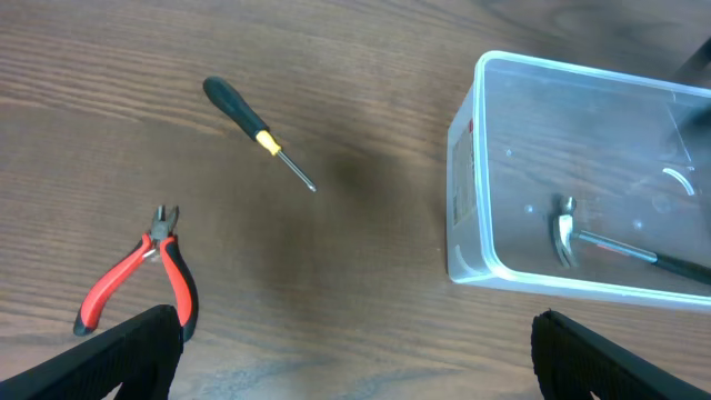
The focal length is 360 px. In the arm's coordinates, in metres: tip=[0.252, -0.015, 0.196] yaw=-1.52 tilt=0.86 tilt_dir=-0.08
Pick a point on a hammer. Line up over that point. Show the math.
Hammer: pixel (680, 267)
Where the gripper would land: (316, 343)
Offset right in the image ≈ 0.353 m
Offset up in the image ≈ 0.072 m
Image right, in the arm's axes = (cos(yaw), sin(yaw)) = (cos(-1.52), sin(-1.52)) = (0.051, -0.999)
Image up, in the arm's axes = (-sin(yaw), cos(yaw)) = (0.999, 0.051)
Move = offset right * image right + offset up * image up = 0.353 * (0.051, -0.999) + 0.072 * (0.999, 0.051) = (0.090, -0.349) m
Target = tip + move = (0.252, -0.015) + (0.090, -0.349) = (0.342, -0.364) m
Distance to move = sqrt(0.090^2 + (-0.349)^2) = 0.360 m
Already lined up (within 0.02 m)? 0.360 >= 0.02, so no
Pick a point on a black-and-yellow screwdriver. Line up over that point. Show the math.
Black-and-yellow screwdriver: pixel (220, 92)
Where the gripper would land: (316, 343)
Offset right in the image ≈ -0.104 m
Offset up in the image ≈ 0.222 m
Image right, in the arm's axes = (cos(yaw), sin(yaw)) = (cos(-1.52), sin(-1.52)) = (0.051, -0.999)
Image up, in the arm's axes = (-sin(yaw), cos(yaw)) = (0.999, 0.051)
Move = offset right * image right + offset up * image up = -0.104 * (0.051, -0.999) + 0.222 * (0.999, 0.051) = (0.216, 0.115) m
Target = tip + move = (0.252, -0.015) + (0.216, 0.115) = (0.468, 0.100) m
Distance to move = sqrt(0.216^2 + 0.115^2) = 0.245 m
Already lined up (within 0.02 m)? 0.245 >= 0.02, so no
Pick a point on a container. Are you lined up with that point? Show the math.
Container: pixel (567, 129)
Where the gripper would land: (316, 343)
Offset right in the image ≈ 0.255 m
Offset up in the image ≈ 0.215 m
Image right, in the arm's axes = (cos(yaw), sin(yaw)) = (cos(-1.52), sin(-1.52)) = (0.051, -0.999)
Image up, in the arm's axes = (-sin(yaw), cos(yaw)) = (0.999, 0.051)
Move = offset right * image right + offset up * image up = 0.255 * (0.051, -0.999) + 0.215 * (0.999, 0.051) = (0.228, -0.244) m
Target = tip + move = (0.252, -0.015) + (0.228, -0.244) = (0.480, -0.259) m
Distance to move = sqrt(0.228^2 + (-0.244)^2) = 0.334 m
Lined up (within 0.02 m)? 0.334 >= 0.02, so no
